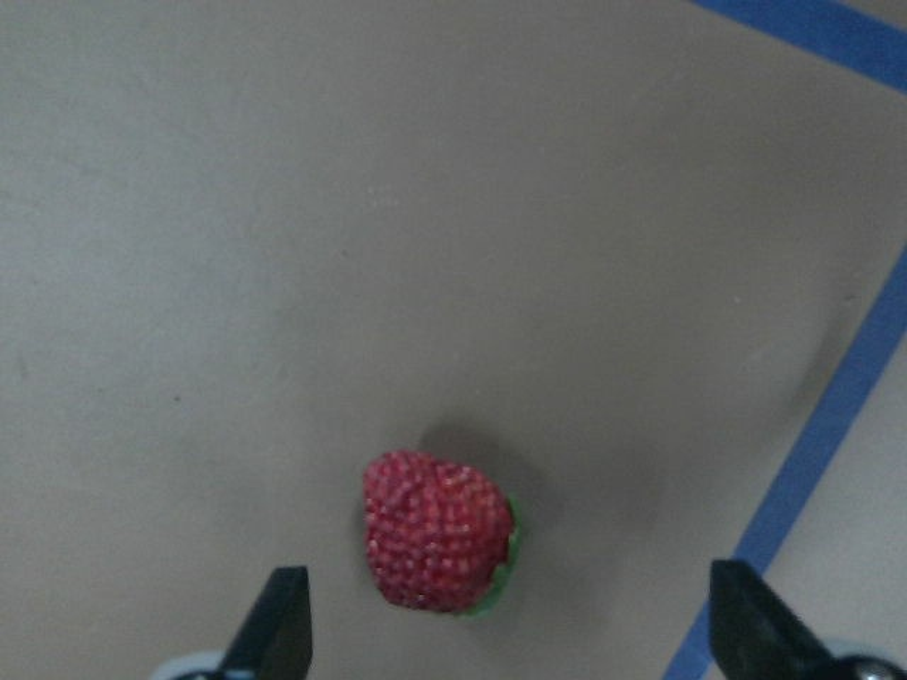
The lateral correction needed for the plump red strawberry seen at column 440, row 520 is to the left.
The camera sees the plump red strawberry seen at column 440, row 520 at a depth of 12.6 cm.
